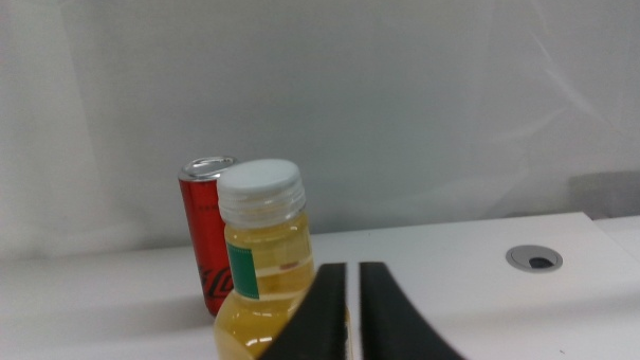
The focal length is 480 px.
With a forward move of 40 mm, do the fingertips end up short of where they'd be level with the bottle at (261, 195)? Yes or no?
Yes.
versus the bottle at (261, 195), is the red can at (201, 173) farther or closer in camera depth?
Farther.
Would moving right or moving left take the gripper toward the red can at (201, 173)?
Left.
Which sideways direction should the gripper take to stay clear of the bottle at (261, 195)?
Right.
